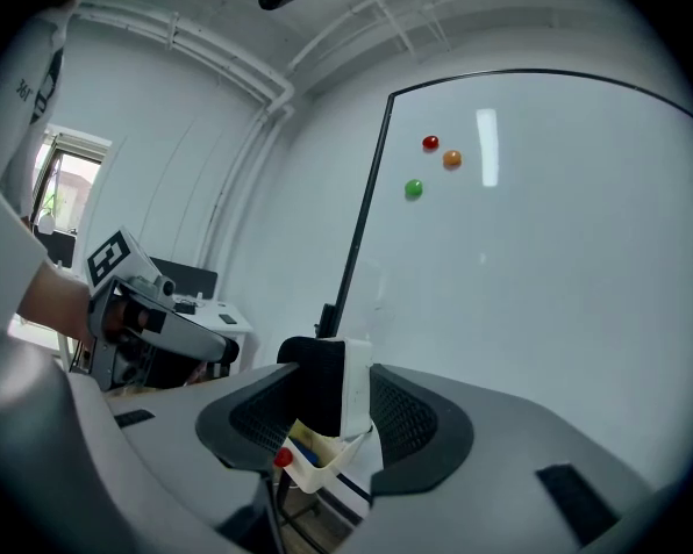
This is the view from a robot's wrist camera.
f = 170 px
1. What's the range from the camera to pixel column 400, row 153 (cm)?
29.9 cm
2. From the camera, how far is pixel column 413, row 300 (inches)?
9.3 in
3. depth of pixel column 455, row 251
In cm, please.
21.2 cm
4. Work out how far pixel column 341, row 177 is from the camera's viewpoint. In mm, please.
968 mm
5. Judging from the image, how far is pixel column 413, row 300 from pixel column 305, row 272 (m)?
0.797 m
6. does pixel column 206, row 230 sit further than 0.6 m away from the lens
yep
